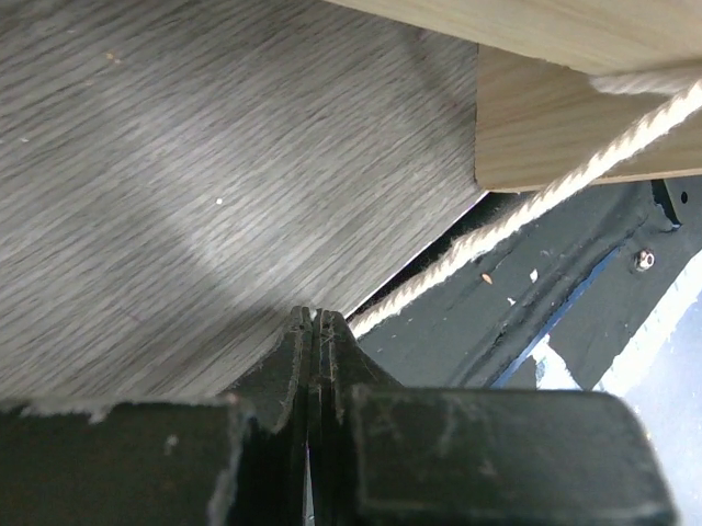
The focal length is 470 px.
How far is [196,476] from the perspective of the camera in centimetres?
3.0

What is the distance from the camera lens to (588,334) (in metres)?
0.23

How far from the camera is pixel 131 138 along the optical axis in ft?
0.43

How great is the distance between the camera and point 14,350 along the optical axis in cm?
11.9

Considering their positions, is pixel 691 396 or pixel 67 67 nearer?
pixel 67 67

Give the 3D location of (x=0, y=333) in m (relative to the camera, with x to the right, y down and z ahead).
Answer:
(-0.091, 0.018, 0.117)

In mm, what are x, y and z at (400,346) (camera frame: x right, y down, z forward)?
(19, 32, 180)

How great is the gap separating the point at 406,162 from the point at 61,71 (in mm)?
113

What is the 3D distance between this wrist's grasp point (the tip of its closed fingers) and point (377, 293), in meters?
0.04

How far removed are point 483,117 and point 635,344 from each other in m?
0.15

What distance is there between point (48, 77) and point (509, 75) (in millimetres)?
152

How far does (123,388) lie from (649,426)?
0.27m

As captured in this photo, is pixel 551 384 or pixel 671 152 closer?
pixel 671 152

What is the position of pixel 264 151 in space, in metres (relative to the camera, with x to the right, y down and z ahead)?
(-0.028, -0.035, 0.150)

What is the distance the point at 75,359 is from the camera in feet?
0.41

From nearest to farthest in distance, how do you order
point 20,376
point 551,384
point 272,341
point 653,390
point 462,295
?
point 20,376, point 272,341, point 462,295, point 551,384, point 653,390

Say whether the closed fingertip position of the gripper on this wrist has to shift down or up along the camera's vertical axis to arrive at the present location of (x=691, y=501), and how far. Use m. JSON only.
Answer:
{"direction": "down", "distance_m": 0.122}

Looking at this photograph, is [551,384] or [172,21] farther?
[551,384]

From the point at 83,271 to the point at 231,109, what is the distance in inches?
2.53

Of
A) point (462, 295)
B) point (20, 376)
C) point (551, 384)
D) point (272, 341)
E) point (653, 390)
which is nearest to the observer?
point (20, 376)

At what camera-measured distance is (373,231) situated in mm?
172

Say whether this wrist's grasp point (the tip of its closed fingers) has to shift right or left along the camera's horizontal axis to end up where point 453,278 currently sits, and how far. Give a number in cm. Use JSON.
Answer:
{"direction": "right", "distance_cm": 5.1}

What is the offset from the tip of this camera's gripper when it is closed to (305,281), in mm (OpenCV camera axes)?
(-5, -13, 10)

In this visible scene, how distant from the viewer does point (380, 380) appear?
0.297ft

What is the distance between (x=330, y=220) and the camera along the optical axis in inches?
6.41

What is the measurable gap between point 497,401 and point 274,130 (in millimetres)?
132

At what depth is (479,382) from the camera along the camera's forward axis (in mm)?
200
